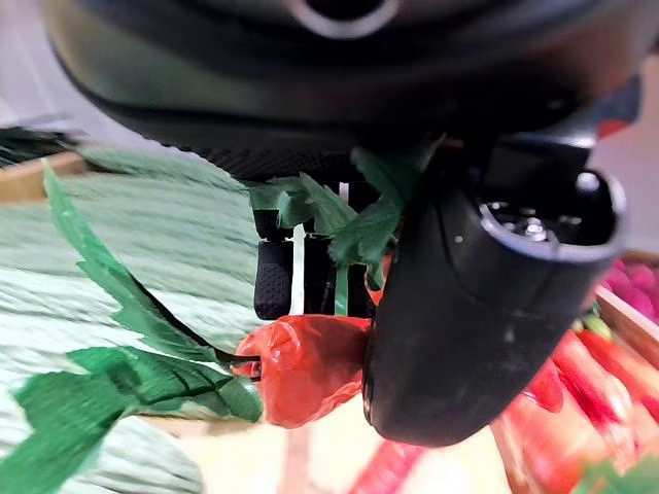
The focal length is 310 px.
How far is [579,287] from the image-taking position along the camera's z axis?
0.156ft

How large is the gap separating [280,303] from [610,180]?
0.115 m

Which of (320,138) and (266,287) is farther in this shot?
(266,287)

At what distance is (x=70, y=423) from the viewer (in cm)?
9.6

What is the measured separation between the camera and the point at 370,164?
6.2cm

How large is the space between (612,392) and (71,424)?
32.6 cm

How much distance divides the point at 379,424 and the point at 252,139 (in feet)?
0.255

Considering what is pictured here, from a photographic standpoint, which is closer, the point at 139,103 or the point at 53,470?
the point at 139,103

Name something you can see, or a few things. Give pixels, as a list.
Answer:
- carrot [308,368]

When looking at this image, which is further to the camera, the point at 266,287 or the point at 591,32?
the point at 266,287

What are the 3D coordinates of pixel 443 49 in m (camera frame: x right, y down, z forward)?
(0.012, -0.026, 0.040)

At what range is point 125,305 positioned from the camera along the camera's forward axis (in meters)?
0.112

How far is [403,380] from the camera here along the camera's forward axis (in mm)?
70

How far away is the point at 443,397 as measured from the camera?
68 millimetres

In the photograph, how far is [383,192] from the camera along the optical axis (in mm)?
66

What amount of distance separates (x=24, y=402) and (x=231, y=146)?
0.108 metres

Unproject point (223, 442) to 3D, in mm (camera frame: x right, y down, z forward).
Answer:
(-67, 101, 173)

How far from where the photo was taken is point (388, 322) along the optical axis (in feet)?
0.228
